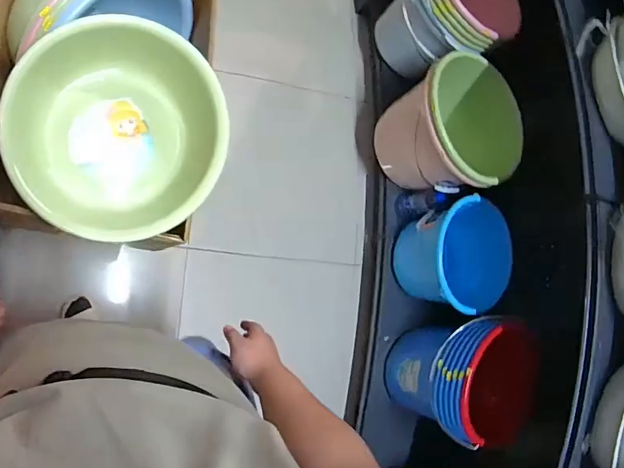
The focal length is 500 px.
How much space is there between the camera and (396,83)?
173.4 centimetres

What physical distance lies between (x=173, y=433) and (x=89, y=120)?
1.957 ft

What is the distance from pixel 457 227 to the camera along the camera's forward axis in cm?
145.0

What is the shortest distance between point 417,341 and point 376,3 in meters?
1.238

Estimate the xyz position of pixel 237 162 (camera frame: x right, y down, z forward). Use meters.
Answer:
(-0.243, -0.233, 1.599)

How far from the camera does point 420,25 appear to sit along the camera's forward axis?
1478 mm

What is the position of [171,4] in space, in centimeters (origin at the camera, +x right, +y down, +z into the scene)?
(-26.0, -46.3, 89.0)

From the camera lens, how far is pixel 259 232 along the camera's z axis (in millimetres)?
1648

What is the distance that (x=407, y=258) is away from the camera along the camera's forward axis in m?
1.632

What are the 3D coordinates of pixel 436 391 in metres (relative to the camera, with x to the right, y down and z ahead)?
(0.387, 0.446, 1.364)

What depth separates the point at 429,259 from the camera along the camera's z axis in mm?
1531

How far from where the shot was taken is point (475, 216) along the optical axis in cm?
147.3

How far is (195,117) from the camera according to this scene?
730 mm

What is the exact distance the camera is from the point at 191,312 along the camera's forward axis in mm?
1537
